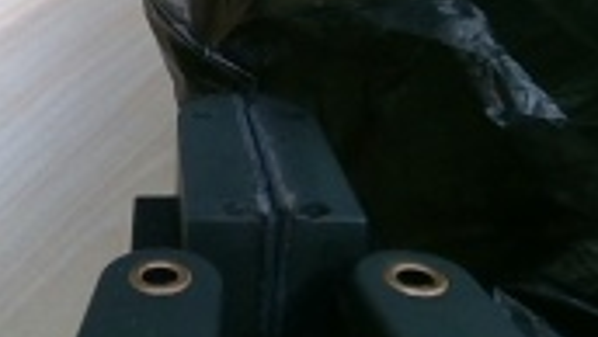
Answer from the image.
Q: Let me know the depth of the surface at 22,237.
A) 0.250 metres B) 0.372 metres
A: A
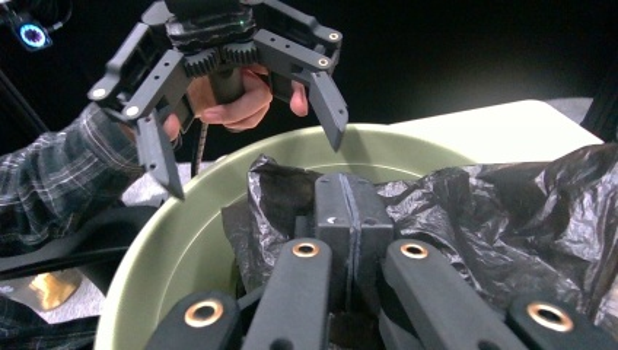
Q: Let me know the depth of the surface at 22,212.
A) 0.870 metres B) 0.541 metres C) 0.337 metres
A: C
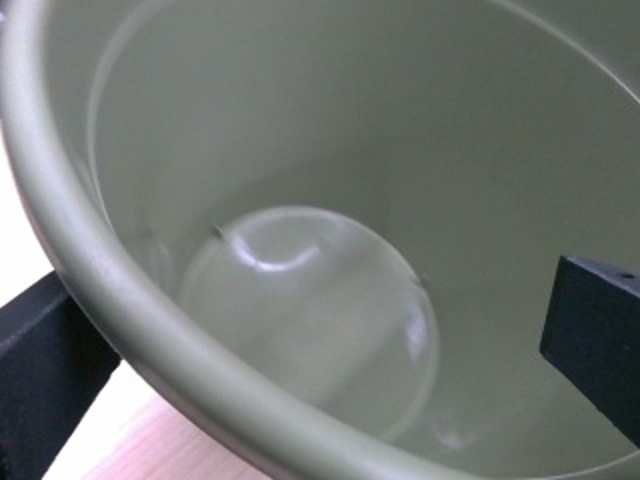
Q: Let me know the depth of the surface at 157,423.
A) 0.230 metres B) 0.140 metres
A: A
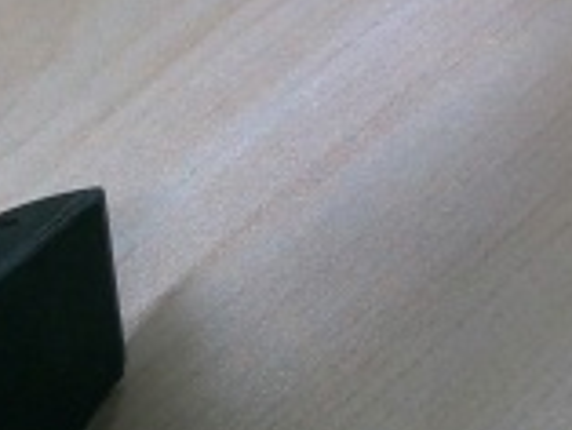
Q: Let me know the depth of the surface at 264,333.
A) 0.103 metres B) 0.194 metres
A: A
